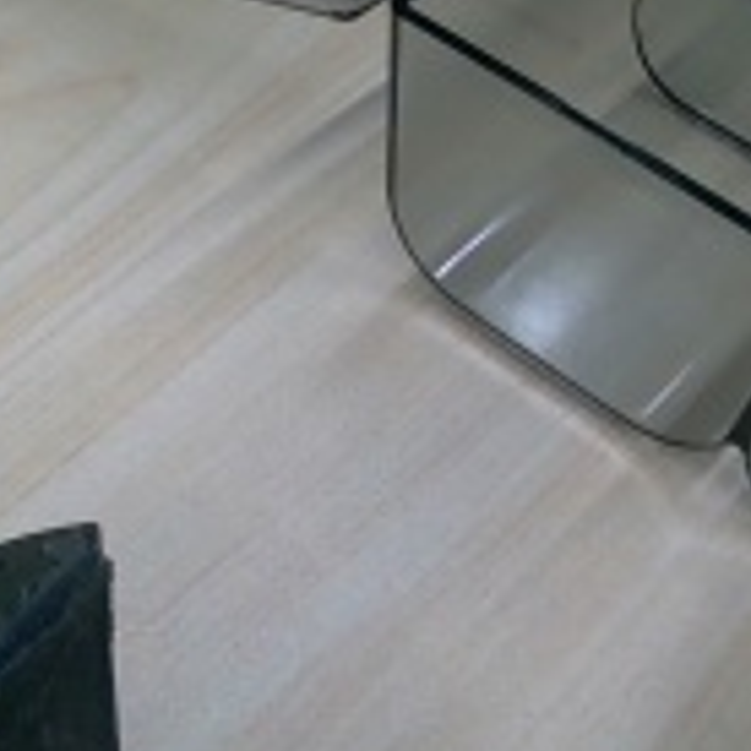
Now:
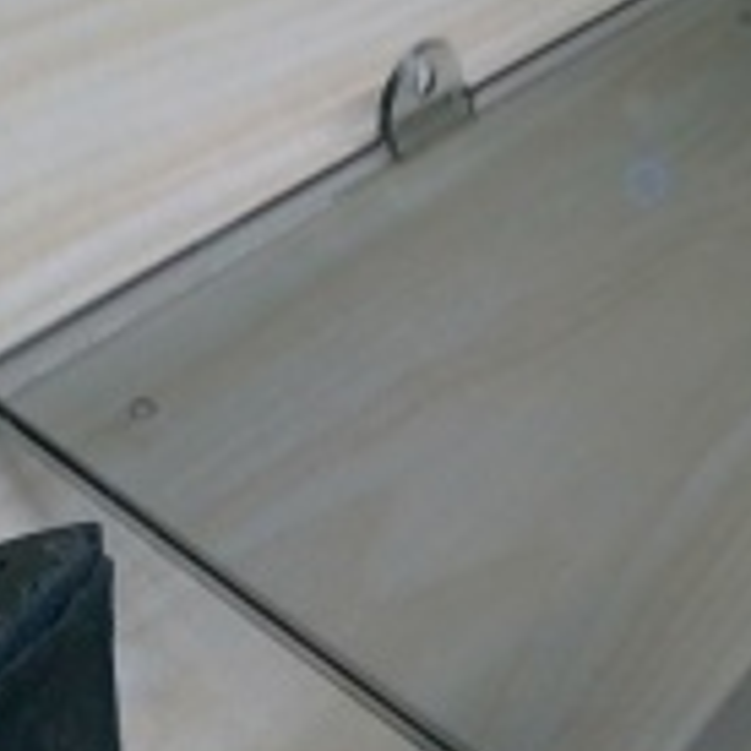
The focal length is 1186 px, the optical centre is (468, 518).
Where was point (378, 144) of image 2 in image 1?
out of view
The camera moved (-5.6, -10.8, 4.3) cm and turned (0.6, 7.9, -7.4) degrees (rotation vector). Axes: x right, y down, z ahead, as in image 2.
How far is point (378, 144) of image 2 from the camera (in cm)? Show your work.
Match in image 1: out of view, so can't triangulate
Estimated depth ≈ 19.7 cm
